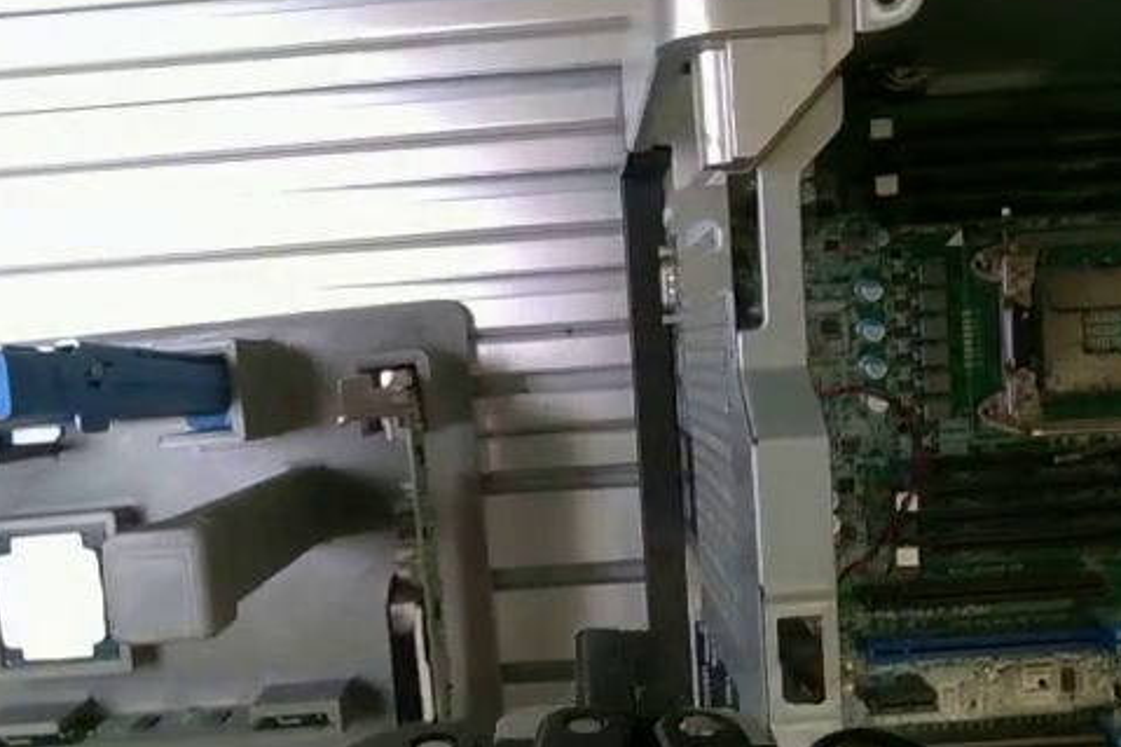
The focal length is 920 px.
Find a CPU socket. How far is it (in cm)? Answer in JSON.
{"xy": [1105, 312], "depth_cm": 34.4}
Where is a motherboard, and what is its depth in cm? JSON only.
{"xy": [1054, 272], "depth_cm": 34.4}
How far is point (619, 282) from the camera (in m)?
0.372
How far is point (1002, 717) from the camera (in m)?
0.355
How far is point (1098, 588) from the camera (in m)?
0.348
